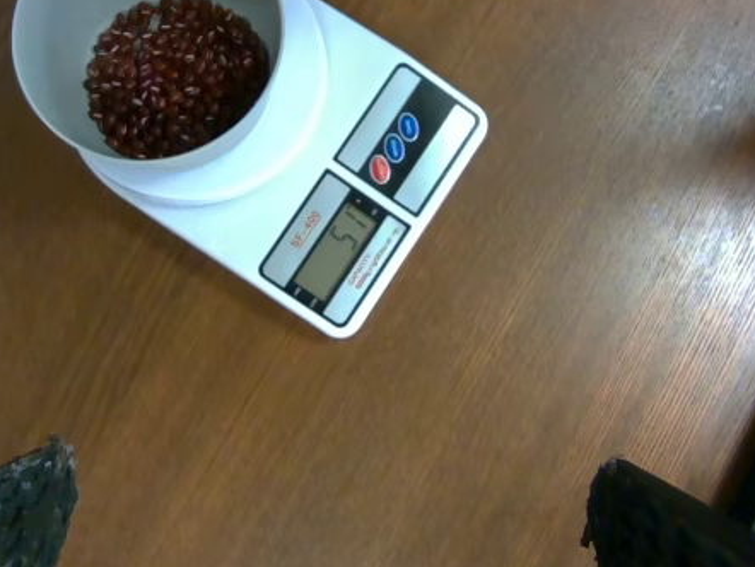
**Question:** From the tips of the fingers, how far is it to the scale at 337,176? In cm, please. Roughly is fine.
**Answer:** 23

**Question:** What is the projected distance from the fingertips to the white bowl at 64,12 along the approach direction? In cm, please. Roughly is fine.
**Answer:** 22

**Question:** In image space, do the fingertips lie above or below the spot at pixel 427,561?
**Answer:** above

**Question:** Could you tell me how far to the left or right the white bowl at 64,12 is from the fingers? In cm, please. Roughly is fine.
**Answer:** left by 13

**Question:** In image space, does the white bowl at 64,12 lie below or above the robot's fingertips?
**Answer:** above

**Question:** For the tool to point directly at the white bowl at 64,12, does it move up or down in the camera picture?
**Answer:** up

